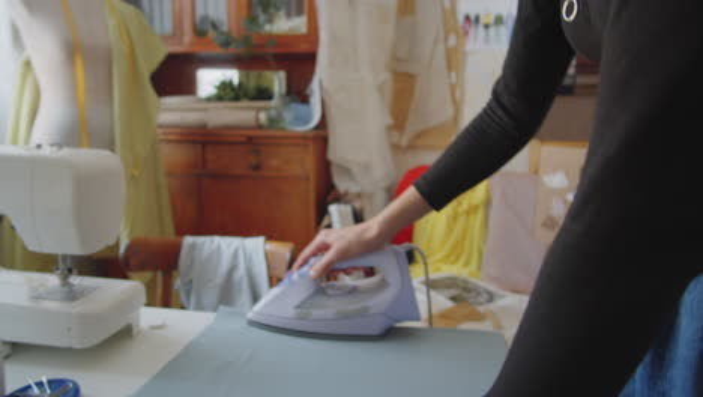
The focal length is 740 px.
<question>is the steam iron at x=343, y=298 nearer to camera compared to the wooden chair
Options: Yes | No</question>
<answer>Yes</answer>
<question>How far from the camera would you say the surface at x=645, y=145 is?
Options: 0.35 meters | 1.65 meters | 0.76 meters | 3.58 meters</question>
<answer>0.76 meters</answer>
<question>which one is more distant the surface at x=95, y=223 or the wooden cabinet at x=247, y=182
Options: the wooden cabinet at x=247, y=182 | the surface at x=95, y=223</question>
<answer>the wooden cabinet at x=247, y=182</answer>
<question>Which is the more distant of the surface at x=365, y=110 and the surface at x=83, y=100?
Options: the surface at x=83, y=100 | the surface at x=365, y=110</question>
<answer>the surface at x=365, y=110</answer>
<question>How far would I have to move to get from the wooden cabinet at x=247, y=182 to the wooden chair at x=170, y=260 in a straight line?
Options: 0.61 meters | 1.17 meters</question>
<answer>1.17 meters</answer>
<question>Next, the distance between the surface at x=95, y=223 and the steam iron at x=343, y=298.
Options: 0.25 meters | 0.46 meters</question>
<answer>0.46 meters</answer>
